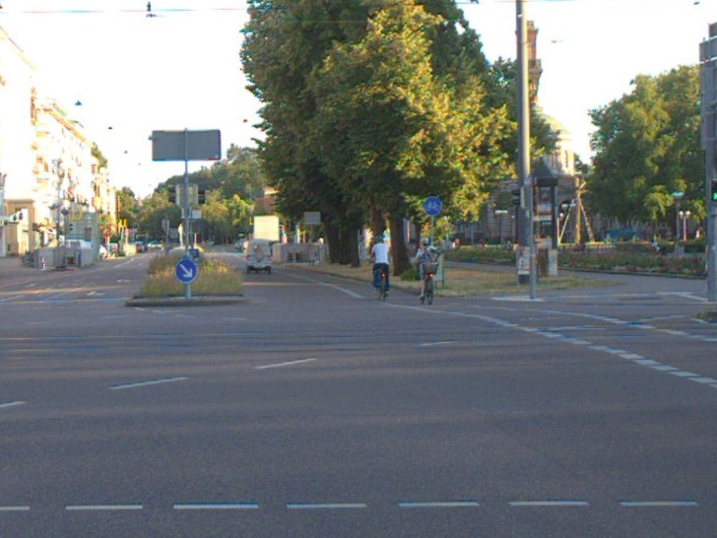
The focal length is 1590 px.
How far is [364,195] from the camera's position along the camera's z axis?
241 ft

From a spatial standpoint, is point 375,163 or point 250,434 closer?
point 250,434

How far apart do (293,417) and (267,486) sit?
403 cm

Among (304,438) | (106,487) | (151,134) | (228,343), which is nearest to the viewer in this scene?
(106,487)

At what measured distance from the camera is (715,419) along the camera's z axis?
47.9 feet

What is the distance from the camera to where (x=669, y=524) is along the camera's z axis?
929 cm

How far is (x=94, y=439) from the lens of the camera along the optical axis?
12.9 meters

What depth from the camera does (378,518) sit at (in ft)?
30.9

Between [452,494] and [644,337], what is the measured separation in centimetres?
1386

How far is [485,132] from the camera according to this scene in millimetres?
61108

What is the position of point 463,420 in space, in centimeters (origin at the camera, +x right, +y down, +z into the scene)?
(94, 131, 1464)

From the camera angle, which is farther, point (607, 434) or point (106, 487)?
point (607, 434)

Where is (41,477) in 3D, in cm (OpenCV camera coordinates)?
(-220, 138, 1092)

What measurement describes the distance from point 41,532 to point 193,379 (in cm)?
925

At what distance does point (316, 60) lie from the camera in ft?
229

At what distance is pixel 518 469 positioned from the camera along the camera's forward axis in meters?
11.6

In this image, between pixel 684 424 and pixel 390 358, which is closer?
pixel 684 424

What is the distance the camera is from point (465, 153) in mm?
60361

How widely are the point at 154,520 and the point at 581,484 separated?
3102 millimetres

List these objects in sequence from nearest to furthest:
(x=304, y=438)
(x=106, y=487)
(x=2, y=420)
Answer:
(x=106, y=487) < (x=304, y=438) < (x=2, y=420)

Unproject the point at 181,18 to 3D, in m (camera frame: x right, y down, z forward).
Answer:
(-3.31, -4.49, 29.67)

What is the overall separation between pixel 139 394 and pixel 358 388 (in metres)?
2.39

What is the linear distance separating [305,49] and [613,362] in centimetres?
5079
